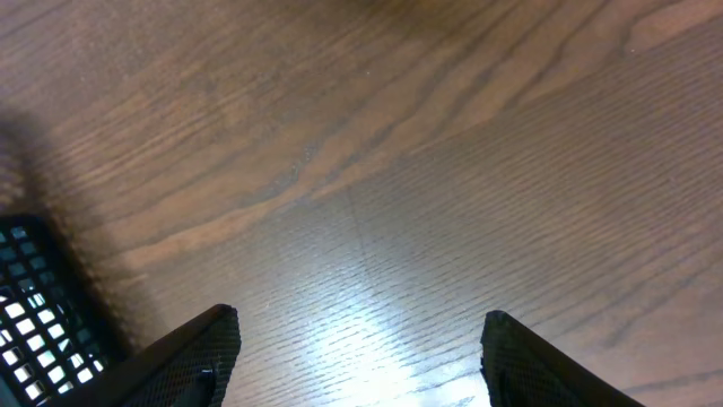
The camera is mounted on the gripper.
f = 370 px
Where does the black basket @ (61, 346) sit relative to the end effector, in its frame, along all three axes? Tell me briefly.
Estimate: 7.9 inches left, 4.7 inches down and 4.3 inches forward.

